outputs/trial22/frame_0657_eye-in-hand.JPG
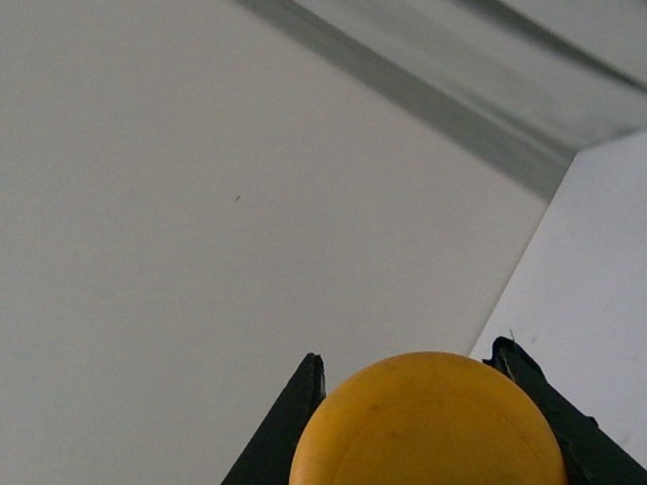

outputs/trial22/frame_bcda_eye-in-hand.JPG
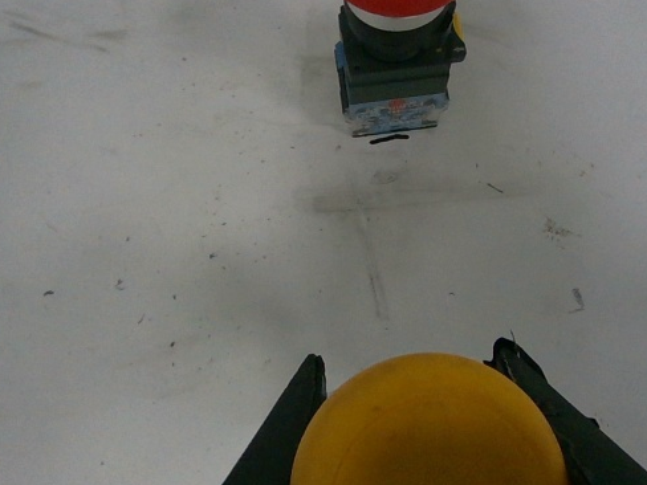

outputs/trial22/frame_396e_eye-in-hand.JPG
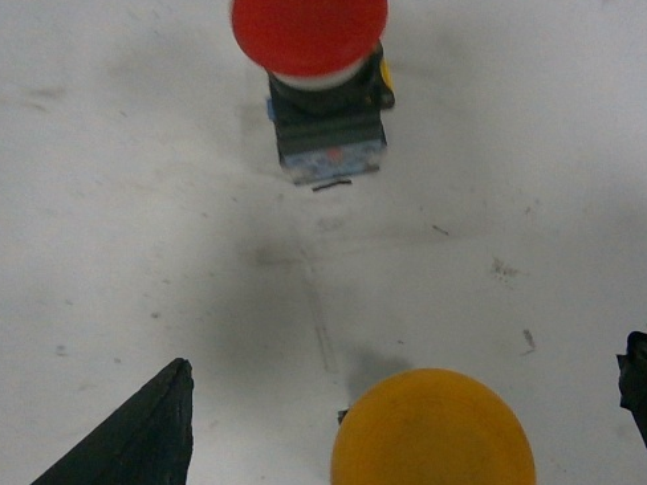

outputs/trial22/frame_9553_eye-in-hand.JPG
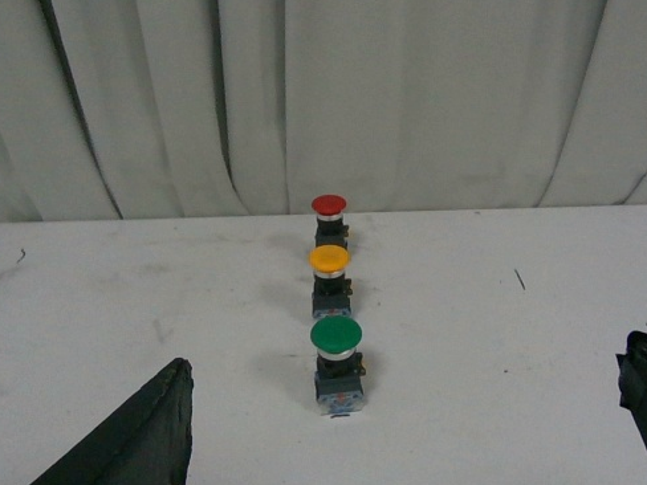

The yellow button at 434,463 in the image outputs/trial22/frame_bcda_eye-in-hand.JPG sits 6.6cm from the camera.
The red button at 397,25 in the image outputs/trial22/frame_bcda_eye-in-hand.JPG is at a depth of 13.5cm.
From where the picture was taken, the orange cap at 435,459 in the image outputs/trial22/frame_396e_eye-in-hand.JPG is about 9.5cm away.
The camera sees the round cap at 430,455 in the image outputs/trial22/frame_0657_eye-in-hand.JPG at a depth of 6.6cm.
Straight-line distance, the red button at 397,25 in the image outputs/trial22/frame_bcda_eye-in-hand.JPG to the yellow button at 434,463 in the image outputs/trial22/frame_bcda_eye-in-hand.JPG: 10.9cm.
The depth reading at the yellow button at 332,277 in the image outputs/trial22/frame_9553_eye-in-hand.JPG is 47.9cm.
